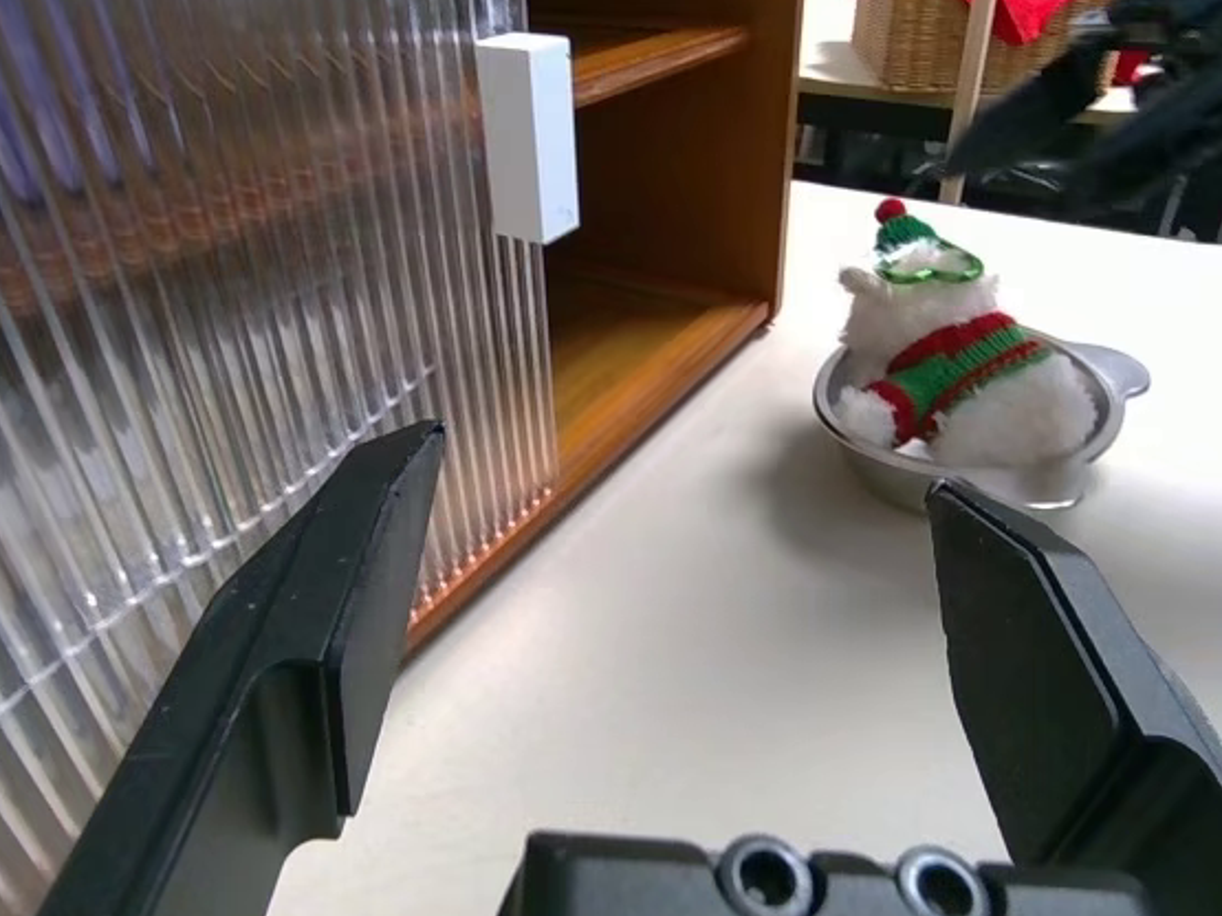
Input: What's the camera's distance to the toy? Roughly is fine.
Output: Depth: 13 inches.
Input: Hey, how wide's the toy? Roughly is fine.
Output: My estimate is 3 inches.
Input: What does the toy measure lengthwise? Roughly is fine.
Output: Roughly 4 inches at its longest.
Input: Quick one: depth of the shiny metal dish? Roughly is fine.
Output: 13 inches or so.
